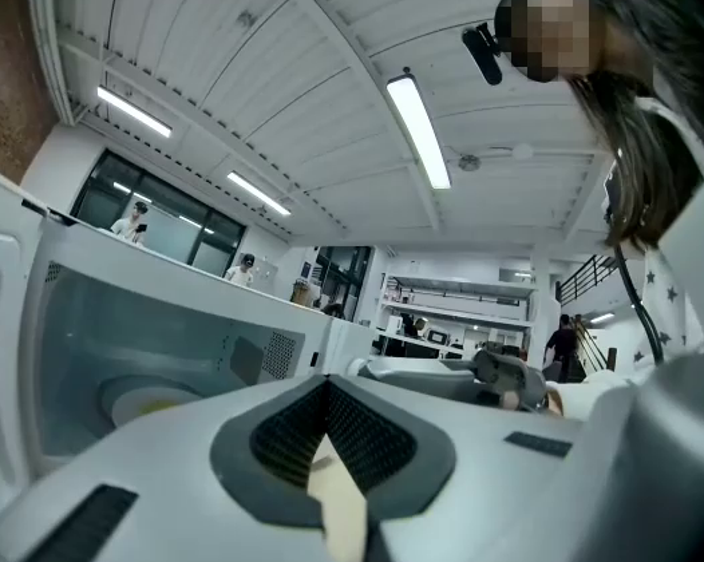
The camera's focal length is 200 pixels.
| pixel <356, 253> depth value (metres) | 4.24 |
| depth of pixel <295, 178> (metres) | 2.65 |
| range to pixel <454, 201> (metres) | 2.40 |
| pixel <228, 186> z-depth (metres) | 2.94 |
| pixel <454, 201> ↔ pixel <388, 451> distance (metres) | 2.89 |
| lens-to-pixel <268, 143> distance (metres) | 2.03 |
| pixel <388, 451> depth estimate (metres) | 0.06 |
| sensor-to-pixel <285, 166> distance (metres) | 2.42 |
